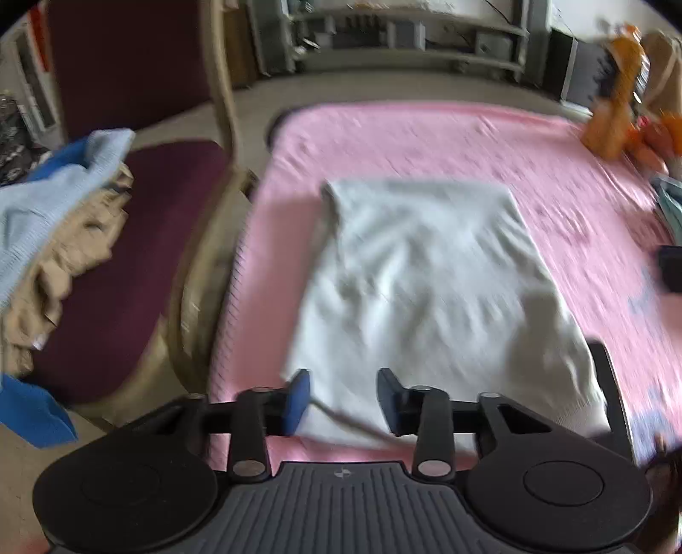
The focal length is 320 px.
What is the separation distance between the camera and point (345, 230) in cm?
27.7

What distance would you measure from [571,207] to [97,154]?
1.878 feet

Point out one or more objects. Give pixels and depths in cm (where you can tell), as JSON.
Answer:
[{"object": "pink blanket", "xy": [426, 140], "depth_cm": 41.5}, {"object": "white garment", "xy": [426, 290], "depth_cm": 25.3}, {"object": "orange bottle", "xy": [614, 115]}, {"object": "maroon chair", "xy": [140, 272], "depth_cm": 23.0}]

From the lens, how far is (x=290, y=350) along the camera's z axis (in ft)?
0.759

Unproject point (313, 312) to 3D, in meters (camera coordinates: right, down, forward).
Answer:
(-0.024, 0.009, 0.238)

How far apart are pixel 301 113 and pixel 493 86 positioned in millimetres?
2048

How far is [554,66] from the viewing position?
4.824ft

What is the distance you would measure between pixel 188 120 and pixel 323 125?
1.720 meters

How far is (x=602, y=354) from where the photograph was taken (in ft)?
0.647

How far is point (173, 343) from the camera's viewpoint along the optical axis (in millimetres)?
250

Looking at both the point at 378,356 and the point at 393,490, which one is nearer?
the point at 393,490

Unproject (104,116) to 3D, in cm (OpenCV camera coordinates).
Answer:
(-40.9, -31.4, 35.3)

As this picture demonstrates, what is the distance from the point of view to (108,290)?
214 mm

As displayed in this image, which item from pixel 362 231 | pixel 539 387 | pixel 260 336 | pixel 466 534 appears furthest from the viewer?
pixel 362 231

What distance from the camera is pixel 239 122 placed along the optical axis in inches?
56.57

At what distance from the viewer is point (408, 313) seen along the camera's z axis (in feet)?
0.799

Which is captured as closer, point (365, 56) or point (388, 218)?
point (388, 218)

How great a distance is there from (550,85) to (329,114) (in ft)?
7.762
